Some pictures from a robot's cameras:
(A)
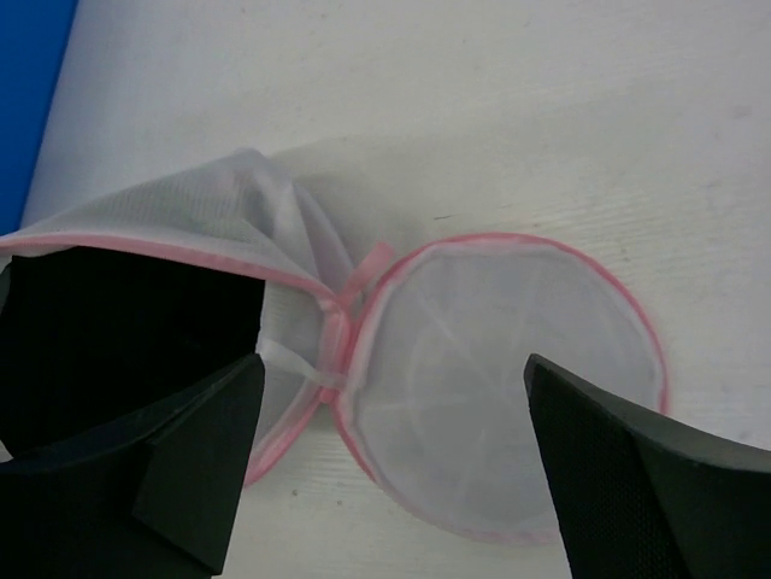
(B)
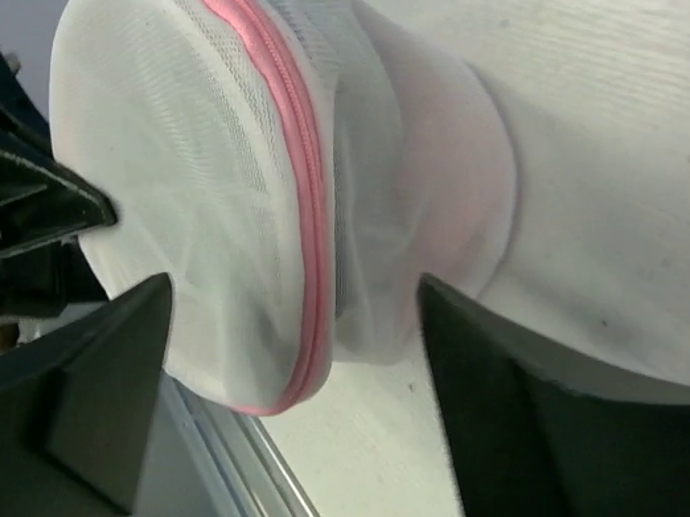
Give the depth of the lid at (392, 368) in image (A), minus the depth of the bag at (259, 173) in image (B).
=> 14.6 centimetres
